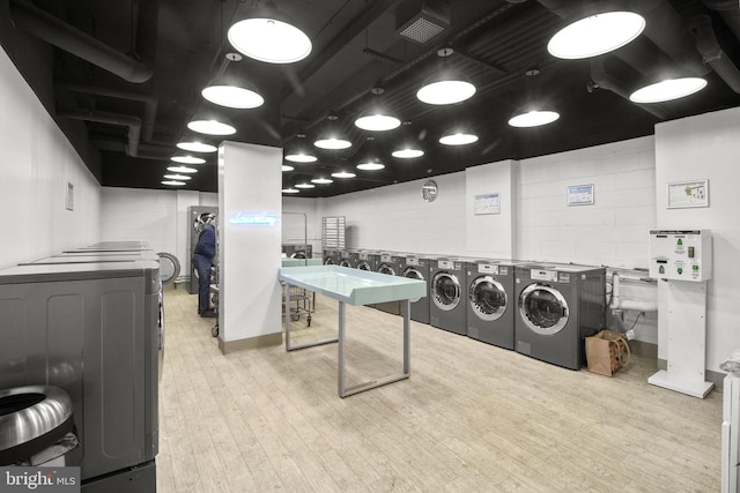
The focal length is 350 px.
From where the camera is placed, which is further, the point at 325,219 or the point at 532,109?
the point at 325,219

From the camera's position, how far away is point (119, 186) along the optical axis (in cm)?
905

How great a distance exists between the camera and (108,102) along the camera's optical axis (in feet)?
16.1

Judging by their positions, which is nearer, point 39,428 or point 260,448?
point 39,428

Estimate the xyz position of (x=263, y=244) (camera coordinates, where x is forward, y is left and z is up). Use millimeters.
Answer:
(4695, 1421, 31)

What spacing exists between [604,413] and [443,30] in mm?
3360

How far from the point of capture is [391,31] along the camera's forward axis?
3205mm

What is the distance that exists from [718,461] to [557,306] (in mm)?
2110

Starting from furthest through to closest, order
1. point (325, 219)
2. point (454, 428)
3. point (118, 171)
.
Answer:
point (325, 219)
point (118, 171)
point (454, 428)

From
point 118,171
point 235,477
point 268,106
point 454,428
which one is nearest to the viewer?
point 235,477

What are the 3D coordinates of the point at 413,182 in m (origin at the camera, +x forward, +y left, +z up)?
(7.86, -0.96, 1.41)

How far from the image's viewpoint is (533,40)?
2715 mm

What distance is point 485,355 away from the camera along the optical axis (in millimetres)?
4512

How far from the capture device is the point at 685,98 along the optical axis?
11.6 feet

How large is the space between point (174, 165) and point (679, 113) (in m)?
7.86

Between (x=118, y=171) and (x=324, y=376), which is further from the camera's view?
(x=118, y=171)

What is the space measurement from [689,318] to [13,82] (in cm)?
576

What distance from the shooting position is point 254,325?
4695 mm

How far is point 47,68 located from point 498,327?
5469 millimetres

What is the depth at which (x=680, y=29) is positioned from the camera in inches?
97.8

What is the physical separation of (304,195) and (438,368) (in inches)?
334

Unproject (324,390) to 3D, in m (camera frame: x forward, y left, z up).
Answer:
(3.48, 0.45, -1.42)

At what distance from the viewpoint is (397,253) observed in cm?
763
